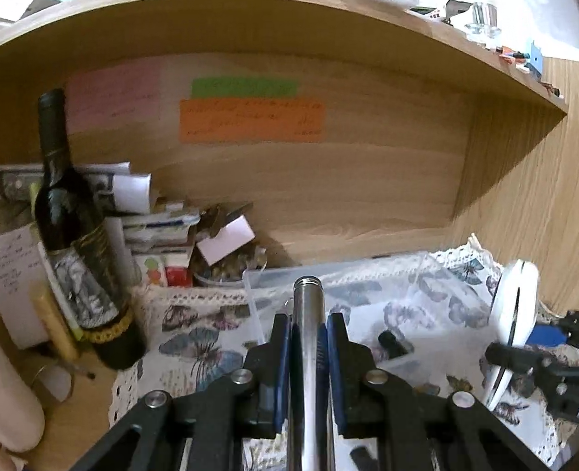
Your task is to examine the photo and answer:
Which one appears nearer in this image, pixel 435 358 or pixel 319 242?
pixel 435 358

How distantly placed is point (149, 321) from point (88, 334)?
0.095 metres

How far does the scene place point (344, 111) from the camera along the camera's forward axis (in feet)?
1.302

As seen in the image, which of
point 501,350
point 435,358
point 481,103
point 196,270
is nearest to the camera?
point 501,350

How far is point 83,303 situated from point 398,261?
44.8cm

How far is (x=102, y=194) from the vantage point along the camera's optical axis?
241 mm

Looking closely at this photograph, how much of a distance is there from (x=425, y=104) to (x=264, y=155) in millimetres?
295

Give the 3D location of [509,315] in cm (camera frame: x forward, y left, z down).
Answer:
(13.5, -14.0, 5.0)

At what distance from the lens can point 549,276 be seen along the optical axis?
1.005 ft

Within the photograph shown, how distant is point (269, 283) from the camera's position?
12.80 inches

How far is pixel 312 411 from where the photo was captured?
82mm

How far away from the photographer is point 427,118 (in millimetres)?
430

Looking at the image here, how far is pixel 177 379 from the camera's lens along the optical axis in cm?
24.8

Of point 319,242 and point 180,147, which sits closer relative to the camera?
point 180,147

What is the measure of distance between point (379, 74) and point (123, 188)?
0.391 meters

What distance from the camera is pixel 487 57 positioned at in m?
0.181

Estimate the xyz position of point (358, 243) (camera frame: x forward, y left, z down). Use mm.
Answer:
(509, -127, 15)

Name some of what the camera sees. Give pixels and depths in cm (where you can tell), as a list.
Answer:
- metal cylinder (310, 382): 9.2 cm
- butterfly cloth (200, 350): 28.3 cm
- clear plastic bin (356, 276)
